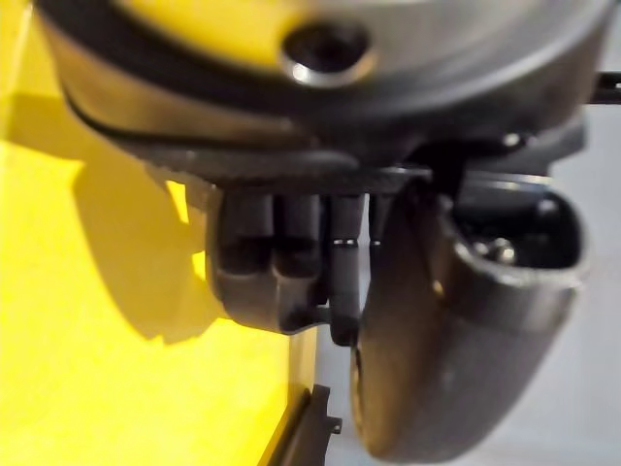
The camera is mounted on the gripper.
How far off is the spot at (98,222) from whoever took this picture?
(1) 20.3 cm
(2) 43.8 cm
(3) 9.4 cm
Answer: 3
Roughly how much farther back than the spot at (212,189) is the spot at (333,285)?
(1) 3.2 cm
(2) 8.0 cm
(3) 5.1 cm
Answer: 1
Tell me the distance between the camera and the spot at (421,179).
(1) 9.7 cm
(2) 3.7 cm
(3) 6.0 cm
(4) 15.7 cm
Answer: 3
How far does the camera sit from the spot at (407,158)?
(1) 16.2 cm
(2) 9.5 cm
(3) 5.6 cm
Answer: 3
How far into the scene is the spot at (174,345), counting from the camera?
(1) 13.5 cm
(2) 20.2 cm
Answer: 1
